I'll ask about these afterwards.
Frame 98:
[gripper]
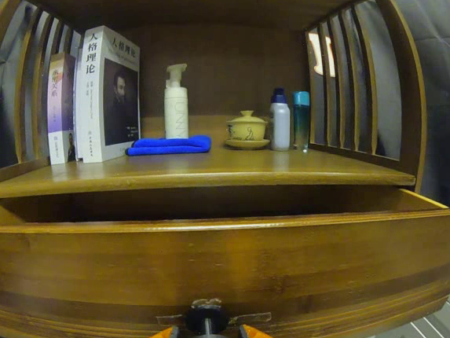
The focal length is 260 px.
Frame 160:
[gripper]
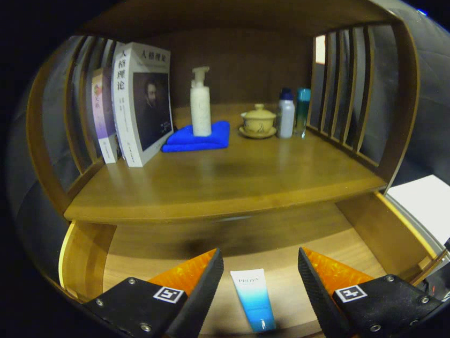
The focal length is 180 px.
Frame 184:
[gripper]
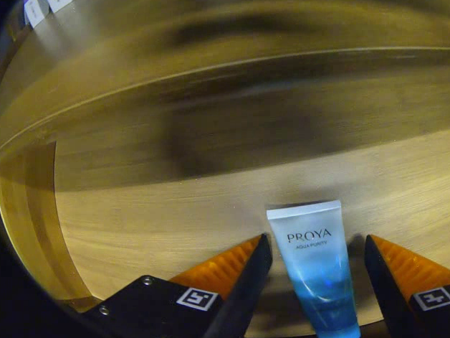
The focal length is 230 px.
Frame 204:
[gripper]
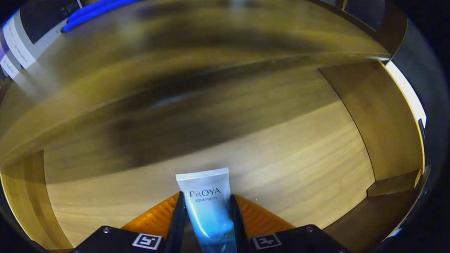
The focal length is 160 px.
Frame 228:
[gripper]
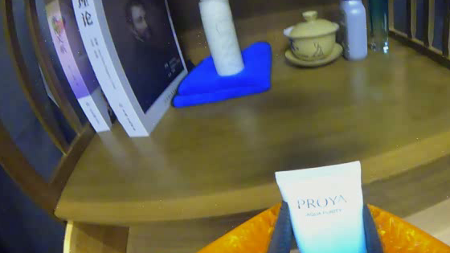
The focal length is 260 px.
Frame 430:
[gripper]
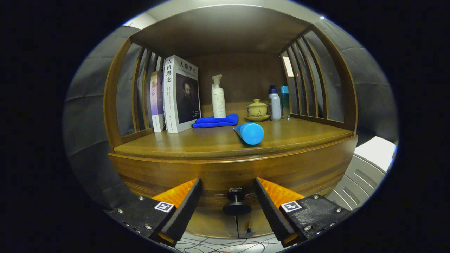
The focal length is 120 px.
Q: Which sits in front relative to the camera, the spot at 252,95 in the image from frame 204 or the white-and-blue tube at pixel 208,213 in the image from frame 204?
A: The white-and-blue tube at pixel 208,213 in the image from frame 204 sits closer.
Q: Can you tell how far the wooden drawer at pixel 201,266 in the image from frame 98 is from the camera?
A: Roughly 133 mm from the viewpoint.
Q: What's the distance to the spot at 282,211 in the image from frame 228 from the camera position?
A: About 131 mm.
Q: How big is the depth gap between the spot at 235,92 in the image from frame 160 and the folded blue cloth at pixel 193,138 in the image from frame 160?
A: It's 86 mm farther away.
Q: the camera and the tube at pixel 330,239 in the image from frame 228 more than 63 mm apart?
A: yes
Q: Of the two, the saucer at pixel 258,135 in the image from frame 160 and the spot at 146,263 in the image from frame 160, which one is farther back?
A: It would be the saucer at pixel 258,135 in the image from frame 160.
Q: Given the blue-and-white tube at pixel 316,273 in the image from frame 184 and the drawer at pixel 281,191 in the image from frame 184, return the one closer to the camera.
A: The blue-and-white tube is nearer.
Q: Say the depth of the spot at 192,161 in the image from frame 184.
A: Close to 180 mm.
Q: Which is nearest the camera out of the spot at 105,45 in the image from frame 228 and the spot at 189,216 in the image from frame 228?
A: The spot at 189,216 in the image from frame 228 is in front.
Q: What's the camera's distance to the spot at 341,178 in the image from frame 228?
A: 121 mm.
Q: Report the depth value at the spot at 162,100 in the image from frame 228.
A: The spot at 162,100 in the image from frame 228 sits about 356 mm away.
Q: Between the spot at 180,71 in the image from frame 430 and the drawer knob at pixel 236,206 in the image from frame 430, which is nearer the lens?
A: That would be the drawer knob at pixel 236,206 in the image from frame 430.
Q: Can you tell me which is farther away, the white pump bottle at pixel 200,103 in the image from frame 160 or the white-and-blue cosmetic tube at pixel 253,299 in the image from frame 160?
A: The white pump bottle is further away.
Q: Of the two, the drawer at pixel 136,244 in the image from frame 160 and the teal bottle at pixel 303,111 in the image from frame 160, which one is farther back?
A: The teal bottle is further.
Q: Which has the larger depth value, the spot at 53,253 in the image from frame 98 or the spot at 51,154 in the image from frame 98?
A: The more distant is the spot at 51,154 in the image from frame 98.
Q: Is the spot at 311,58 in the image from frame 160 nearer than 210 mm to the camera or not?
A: no
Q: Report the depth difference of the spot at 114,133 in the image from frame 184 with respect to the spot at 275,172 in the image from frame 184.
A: Looks like 47 mm.
